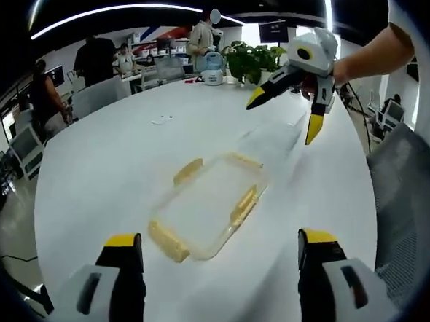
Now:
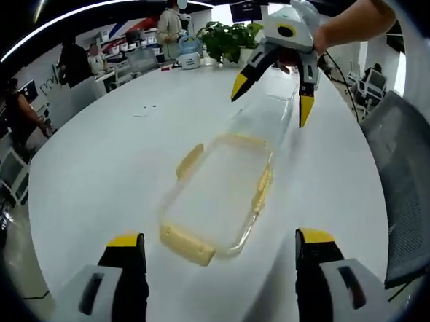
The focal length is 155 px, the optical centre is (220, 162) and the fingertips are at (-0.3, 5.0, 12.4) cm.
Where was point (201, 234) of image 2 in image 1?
[182, 235]
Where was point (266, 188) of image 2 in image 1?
[250, 206]
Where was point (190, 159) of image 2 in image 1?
[189, 170]
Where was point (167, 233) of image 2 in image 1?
[154, 227]
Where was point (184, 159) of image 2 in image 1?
[183, 170]
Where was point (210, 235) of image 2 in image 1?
[190, 238]
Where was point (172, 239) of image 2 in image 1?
[156, 233]
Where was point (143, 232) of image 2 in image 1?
[139, 232]
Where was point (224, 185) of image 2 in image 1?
[214, 198]
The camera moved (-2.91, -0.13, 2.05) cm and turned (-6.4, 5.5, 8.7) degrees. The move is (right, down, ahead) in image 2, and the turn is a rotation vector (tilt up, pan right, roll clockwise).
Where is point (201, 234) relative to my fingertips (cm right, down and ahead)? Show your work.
Same point in image 1: (182, 235)
Lens distortion: large, but it mostly cancels out here
With the camera's turn undone = (182, 235) rotated by (6.4, -5.5, -8.7) degrees = (178, 222)
Disparity in x = 178 - 201 = -23 px
Pixels from centre = 178 - 220 = -42 px
Depth = (focal length * move right - pixels from centre * move ahead) / disparity = (155 * (-2.91) - (-42) * 2.05) / (-23) = (-451.05 - (-86.1)) / (-23) = -364.95 / (-23) = 15.9 cm
Right of the camera ≈ -2.1 cm
Down from the camera ≈ 8.1 cm
Offset = (right, down, depth) - fingertips = (-2.1, 8.1, 15.9) - (-0.3, 5.0, 12.4) = (-1.8, 3.1, 3.5) cm
If I closed now, would that point be between the fingertips? no
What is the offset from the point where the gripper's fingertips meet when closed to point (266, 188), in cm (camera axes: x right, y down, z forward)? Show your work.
Same point in image 1: (250, 206)
Lens distortion: small
With the camera's turn undone = (250, 206) rotated by (6.4, -5.5, -8.7) degrees = (239, 184)
Disparity in x = 239 - 266 = -27 px
Pixels from centre = 239 - 220 = 19 px
Depth = (focal length * move right - pixels from centre * move ahead) / disparity = (155 * (-2.91) - 19 * 2.05) / (-27) = (-451.05 - 38.95) / (-27) = -490 / (-27) = 18.1 cm
Right of the camera ≈ 5.6 cm
Down from the camera ≈ 3.2 cm
Offset = (right, down, depth) - fingertips = (5.6, 3.2, 18.1) - (-0.3, 5.0, 12.4) = (5.9, -1.8, 5.7) cm
If I closed now, would that point be between the fingertips? no
